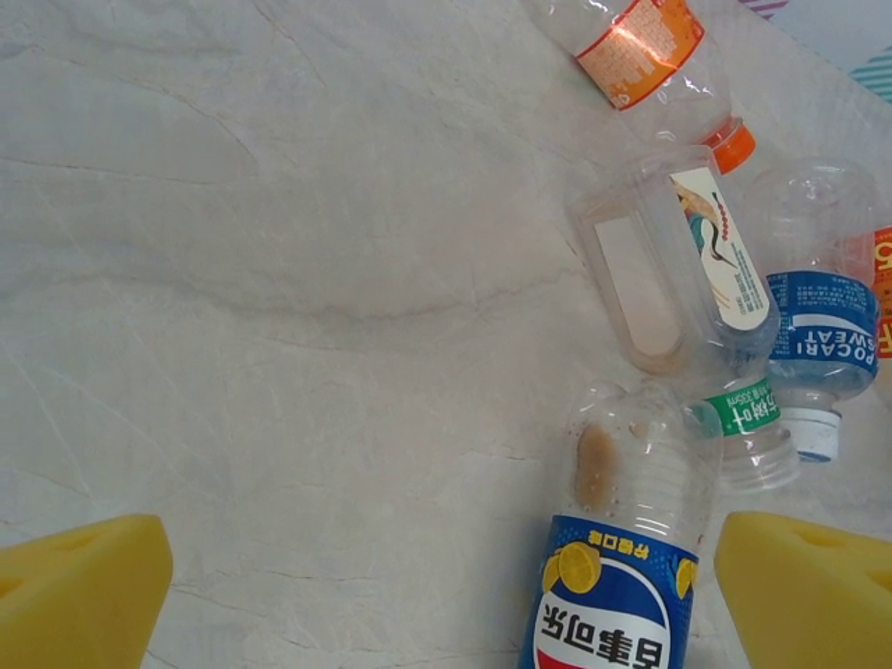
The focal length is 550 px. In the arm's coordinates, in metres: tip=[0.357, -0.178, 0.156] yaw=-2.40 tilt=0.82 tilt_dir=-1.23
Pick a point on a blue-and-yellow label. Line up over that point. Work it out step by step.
Blue-and-yellow label: pixel (615, 595)
Spot straight below the gripper: (306, 517)
Gap right in the picture ≈ 0.098 m
Gap up in the picture ≈ -0.028 m
Picture right, in the arm's axes = (cos(yaw), sin(yaw)) = (cos(-2.40), sin(-2.40)) = (-0.737, -0.675)
Picture up, in the arm's axes = (-sin(yaw), cos(yaw)) = (0.675, -0.737)
Move = gap right * picture right + gap up * picture up = 0.098 * (-0.737, -0.675) + (-0.028) * (0.675, -0.737) = (-0.091, -0.046) m
New position = tip + move = (0.357, -0.178) + (-0.091, -0.046) = (0.266, -0.224) m
Length of the move = sqrt((-0.091)^2 + (-0.046)^2) = 0.102 m
Lined up to begin with (within 0.02 m)? 0.102 >= 0.02, so no
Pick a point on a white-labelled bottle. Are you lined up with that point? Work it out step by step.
White-labelled bottle: pixel (691, 310)
Spot straight below the gripper: (306, 517)
Gap right in the picture ≈ 0.156 m
Gap up in the picture ≈ 0.086 m
Picture right, in the arm's axes = (cos(yaw), sin(yaw)) = (cos(-2.40), sin(-2.40)) = (-0.737, -0.675)
Picture up, in the arm's axes = (-sin(yaw), cos(yaw)) = (0.675, -0.737)
Move = gap right * picture right + gap up * picture up = 0.156 * (-0.737, -0.675) + 0.086 * (0.675, -0.737) = (-0.057, -0.169) m
New position = tip + move = (0.357, -0.178) + (-0.057, -0.169) = (0.300, -0.347) m
Length of the move = sqrt((-0.057)^2 + (-0.169)^2) = 0.178 m
Lined up (within 0.02 m)? 0.178 >= 0.02, so no
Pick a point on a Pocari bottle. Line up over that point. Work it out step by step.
Pocari bottle: pixel (813, 208)
Spot straight below the gripper: (306, 517)
Gap right in the picture ≈ 0.243 m
Gap up in the picture ≈ 0.150 m
Picture right, in the arm's axes = (cos(yaw), sin(yaw)) = (cos(-2.40), sin(-2.40)) = (-0.737, -0.675)
Picture up, in the arm's axes = (-sin(yaw), cos(yaw)) = (0.675, -0.737)
Move = gap right * picture right + gap up * picture up = 0.243 * (-0.737, -0.675) + 0.150 * (0.675, -0.737) = (-0.078, -0.275) m
New position = tip + move = (0.357, -0.178) + (-0.078, -0.275) = (0.279, -0.453) m
Length of the move = sqrt((-0.078)^2 + (-0.275)^2) = 0.286 m
Lined up to begin with (within 0.02 m)? 0.286 >= 0.02, so no
